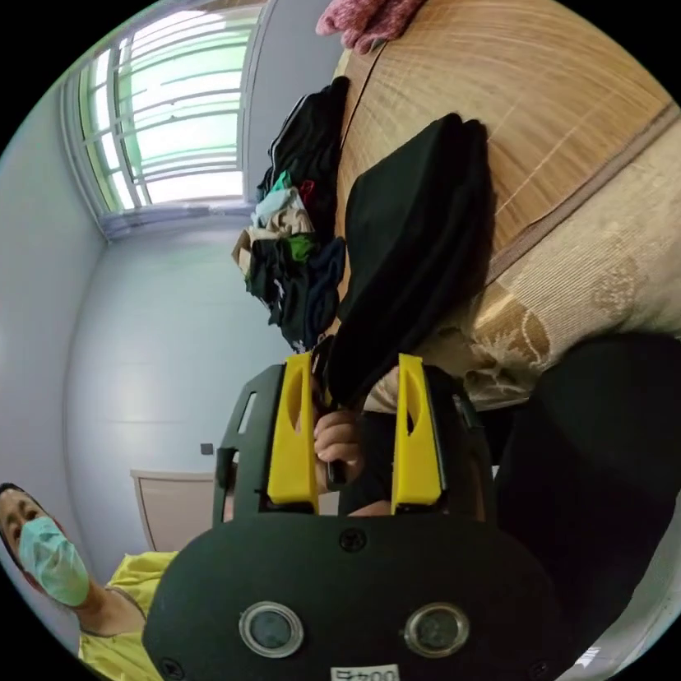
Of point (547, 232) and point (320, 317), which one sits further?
point (320, 317)

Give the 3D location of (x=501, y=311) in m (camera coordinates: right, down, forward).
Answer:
(0.118, -0.025, 0.145)

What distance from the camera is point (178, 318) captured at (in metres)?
1.768

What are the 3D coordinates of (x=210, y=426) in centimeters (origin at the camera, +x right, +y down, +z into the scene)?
(-105.0, 64.8, 158.8)

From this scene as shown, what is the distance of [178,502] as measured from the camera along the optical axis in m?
1.286

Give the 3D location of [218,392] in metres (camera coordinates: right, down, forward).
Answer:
(-0.995, 0.396, 1.693)

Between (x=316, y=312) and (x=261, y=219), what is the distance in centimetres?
39.6

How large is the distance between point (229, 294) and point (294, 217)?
1.621 m

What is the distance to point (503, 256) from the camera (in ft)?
0.447

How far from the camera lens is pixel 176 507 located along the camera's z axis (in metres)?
1.266

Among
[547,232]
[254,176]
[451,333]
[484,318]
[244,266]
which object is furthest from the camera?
[254,176]

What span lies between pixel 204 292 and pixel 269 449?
227.2 centimetres

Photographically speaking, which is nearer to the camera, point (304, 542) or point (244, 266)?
point (304, 542)

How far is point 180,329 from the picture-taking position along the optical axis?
1749 mm

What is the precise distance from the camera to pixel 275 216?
667 mm

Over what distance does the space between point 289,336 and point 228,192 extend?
221.6cm

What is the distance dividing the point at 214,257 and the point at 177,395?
1.326m

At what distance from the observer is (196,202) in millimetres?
1997

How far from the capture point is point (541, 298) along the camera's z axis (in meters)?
0.113

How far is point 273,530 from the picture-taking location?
4.2 cm

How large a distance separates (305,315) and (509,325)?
64.4 cm

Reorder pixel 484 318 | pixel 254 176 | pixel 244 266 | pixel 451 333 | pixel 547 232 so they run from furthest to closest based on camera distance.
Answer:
1. pixel 254 176
2. pixel 244 266
3. pixel 451 333
4. pixel 484 318
5. pixel 547 232
